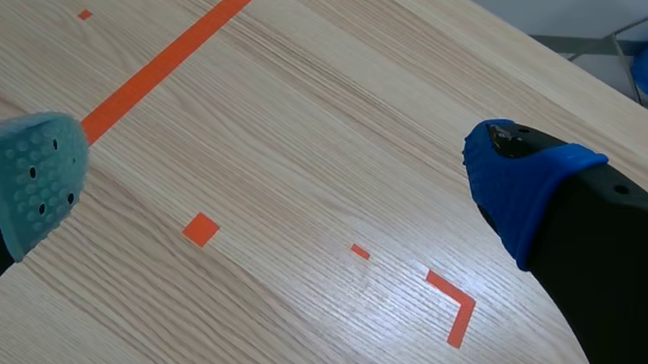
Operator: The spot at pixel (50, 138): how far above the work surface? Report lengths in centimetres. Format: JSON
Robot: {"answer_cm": 25}
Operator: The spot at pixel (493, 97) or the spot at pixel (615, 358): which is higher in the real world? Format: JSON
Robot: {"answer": "spot at pixel (615, 358)"}
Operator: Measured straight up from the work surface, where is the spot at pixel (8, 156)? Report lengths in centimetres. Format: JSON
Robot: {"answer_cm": 25}
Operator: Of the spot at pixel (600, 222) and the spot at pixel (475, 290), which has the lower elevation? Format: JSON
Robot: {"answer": "spot at pixel (475, 290)"}
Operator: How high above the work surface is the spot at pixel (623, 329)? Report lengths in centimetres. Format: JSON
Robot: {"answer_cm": 27}
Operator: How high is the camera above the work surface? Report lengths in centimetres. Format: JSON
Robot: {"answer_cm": 34}
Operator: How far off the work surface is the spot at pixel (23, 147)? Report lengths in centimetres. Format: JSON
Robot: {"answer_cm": 25}
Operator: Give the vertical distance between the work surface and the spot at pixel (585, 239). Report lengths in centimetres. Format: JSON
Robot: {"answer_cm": 27}
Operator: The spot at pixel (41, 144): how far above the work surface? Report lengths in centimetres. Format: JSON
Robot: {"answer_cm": 25}
